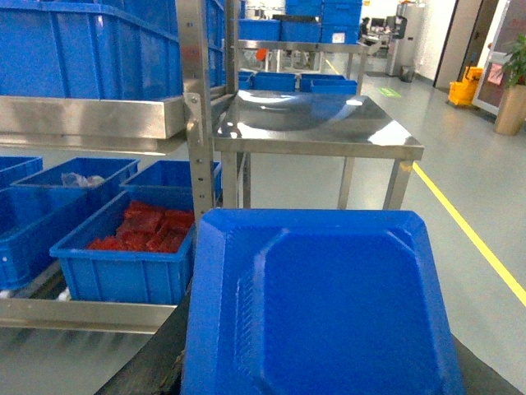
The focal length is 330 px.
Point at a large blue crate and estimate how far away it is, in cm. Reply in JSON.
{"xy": [315, 302], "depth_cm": 6.4}
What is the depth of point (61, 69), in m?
0.587
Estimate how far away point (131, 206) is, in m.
1.258
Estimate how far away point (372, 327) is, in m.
0.063
